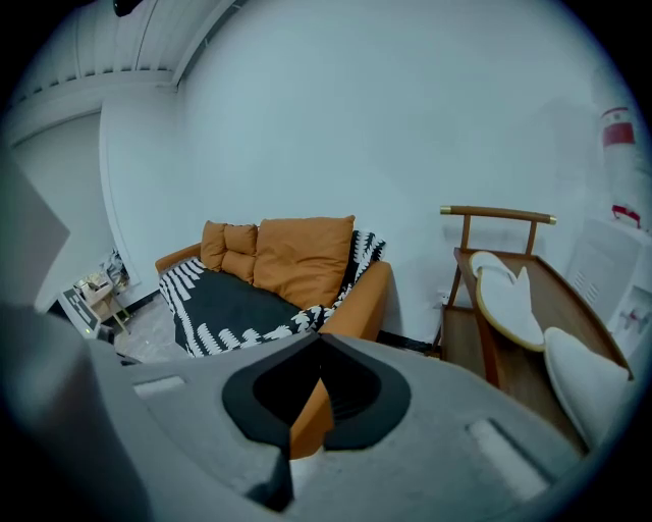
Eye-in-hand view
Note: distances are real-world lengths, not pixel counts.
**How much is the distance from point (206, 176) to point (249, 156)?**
58.5 centimetres

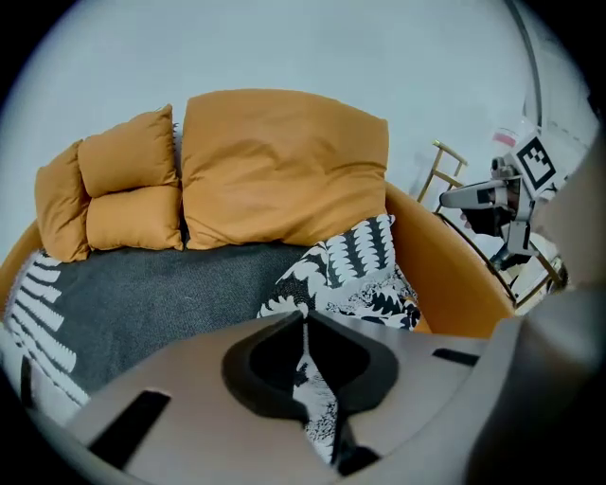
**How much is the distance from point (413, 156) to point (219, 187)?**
76.8 centimetres

